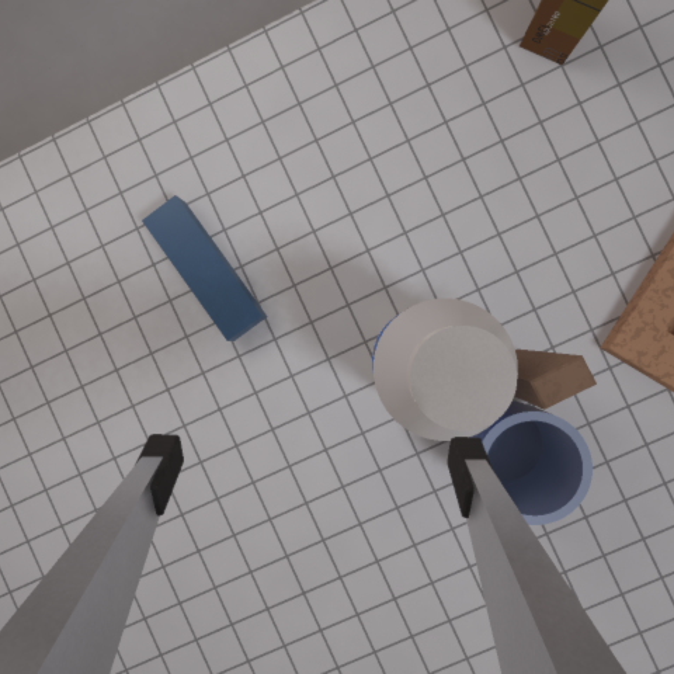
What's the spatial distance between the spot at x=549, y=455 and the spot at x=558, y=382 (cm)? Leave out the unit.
8.0
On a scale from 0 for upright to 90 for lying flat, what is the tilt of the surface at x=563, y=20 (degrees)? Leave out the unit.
0
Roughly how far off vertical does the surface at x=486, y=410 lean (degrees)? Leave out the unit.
90
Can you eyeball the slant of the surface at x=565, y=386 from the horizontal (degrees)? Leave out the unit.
1
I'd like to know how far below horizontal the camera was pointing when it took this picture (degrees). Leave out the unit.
86
